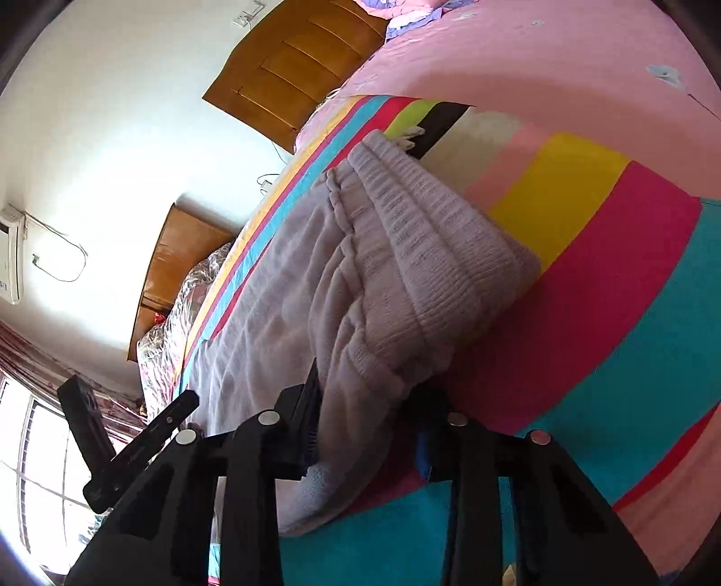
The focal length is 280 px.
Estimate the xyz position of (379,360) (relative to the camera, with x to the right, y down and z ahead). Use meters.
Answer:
(0.006, 0.020, 0.091)

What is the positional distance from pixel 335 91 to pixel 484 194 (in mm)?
1265

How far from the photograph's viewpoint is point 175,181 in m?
1.236

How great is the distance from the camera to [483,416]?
0.303ft

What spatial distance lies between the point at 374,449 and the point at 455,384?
43 mm

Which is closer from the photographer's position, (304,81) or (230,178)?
(304,81)

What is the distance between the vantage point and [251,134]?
1243 millimetres

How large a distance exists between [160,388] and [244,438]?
2034 mm

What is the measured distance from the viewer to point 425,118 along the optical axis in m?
0.193

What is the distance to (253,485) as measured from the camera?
0.052m

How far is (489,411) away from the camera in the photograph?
9.1 centimetres

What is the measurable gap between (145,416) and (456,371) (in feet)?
8.464

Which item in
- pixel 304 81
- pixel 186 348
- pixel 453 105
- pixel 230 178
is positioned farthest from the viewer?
pixel 230 178

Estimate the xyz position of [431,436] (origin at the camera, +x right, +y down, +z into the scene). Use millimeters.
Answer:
(20, 40, 73)

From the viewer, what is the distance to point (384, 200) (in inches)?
5.27

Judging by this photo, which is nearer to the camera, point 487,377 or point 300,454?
point 300,454

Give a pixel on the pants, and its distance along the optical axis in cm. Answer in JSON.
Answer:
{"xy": [361, 289], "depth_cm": 11.8}

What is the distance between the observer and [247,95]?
100.0 centimetres
